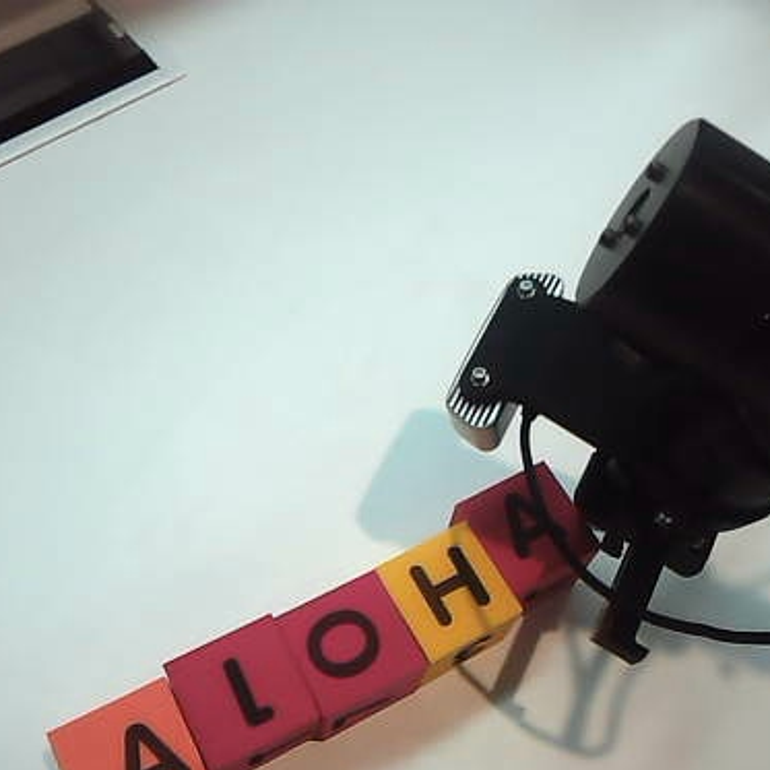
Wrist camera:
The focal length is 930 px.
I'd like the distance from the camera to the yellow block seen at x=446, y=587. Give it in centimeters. 42.2 cm
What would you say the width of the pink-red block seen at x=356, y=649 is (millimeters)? 49 mm
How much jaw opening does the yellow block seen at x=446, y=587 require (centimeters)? 4.8 cm
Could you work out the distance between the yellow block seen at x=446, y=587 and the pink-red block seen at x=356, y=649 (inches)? 2.0 in
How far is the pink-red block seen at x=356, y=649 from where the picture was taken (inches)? 16.0 in
